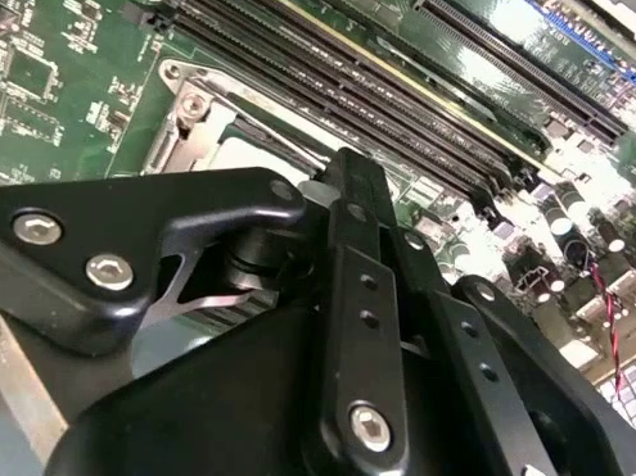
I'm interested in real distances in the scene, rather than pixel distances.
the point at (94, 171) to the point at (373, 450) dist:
0.183 m
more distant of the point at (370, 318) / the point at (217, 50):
the point at (217, 50)
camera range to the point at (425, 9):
0.154 m
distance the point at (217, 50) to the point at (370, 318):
0.123 m
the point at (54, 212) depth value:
0.076 m
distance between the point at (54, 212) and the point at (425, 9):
0.126 m
